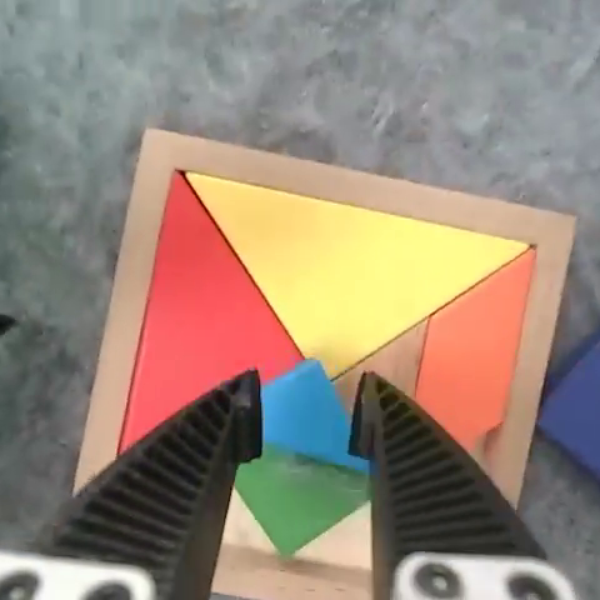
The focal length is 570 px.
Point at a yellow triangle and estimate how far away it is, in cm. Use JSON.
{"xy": [358, 268], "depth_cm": 15.9}
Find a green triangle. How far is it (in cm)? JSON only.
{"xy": [295, 501], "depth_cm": 15.8}
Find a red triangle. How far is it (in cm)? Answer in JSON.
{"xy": [196, 325], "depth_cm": 16.0}
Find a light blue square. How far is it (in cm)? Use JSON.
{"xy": [314, 419], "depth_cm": 15.5}
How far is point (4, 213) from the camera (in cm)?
16.3
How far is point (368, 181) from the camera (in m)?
0.16
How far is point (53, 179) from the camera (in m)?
0.16
